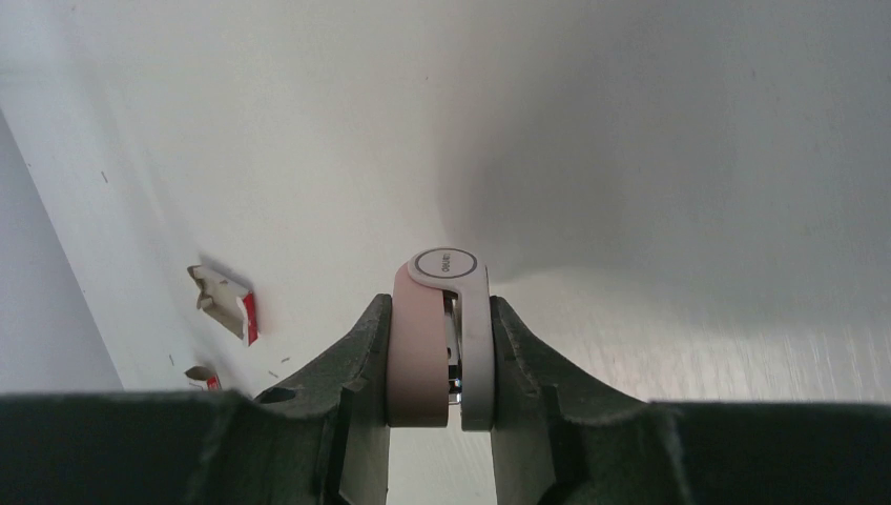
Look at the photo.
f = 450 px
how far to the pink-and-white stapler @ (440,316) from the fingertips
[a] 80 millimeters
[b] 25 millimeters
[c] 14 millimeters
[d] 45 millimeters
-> b
